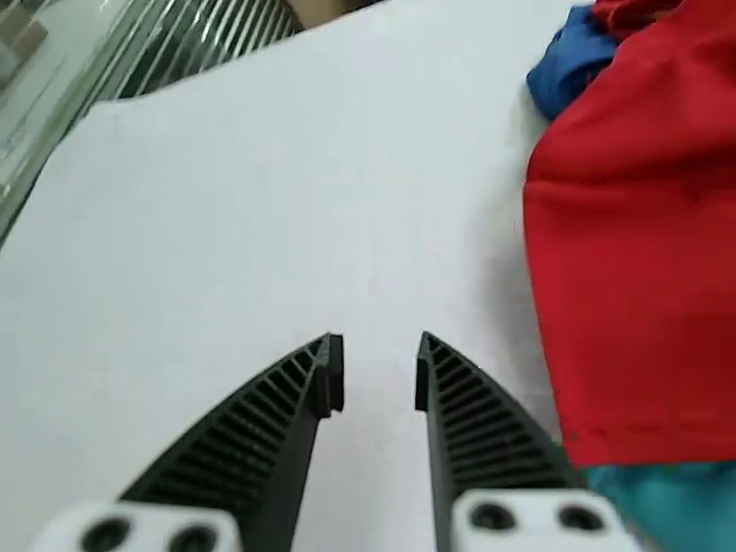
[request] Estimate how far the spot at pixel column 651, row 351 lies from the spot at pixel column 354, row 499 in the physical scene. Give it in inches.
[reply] 4.9
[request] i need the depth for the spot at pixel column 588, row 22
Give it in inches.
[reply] 10.3
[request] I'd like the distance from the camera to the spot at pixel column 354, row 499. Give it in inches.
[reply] 8.2
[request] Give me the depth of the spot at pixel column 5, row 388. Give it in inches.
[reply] 13.8
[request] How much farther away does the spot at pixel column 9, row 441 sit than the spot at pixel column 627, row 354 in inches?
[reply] 5.4
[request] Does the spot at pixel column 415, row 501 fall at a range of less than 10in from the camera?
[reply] Yes
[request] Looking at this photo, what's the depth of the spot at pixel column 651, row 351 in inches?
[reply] 6.9
